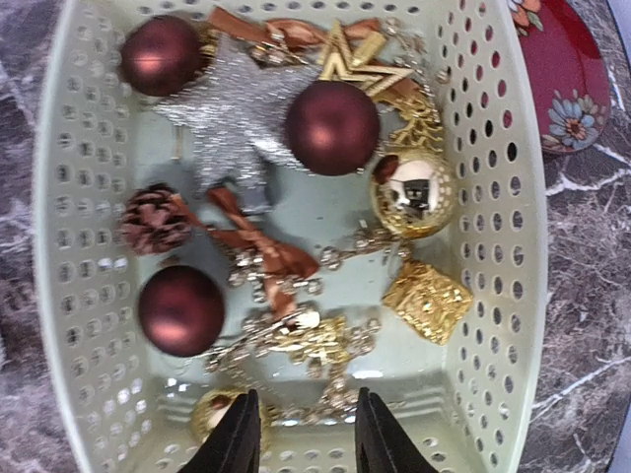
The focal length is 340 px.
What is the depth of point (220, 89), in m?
0.17
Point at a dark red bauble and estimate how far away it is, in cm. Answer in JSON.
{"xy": [331, 123], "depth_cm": 14.6}
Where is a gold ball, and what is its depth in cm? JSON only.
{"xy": [412, 182], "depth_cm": 15.6}
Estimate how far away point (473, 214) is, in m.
0.16
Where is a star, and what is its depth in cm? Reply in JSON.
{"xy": [233, 108], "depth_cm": 17.3}
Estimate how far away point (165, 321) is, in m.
0.15
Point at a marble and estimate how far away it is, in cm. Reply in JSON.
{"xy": [577, 332], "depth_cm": 19.5}
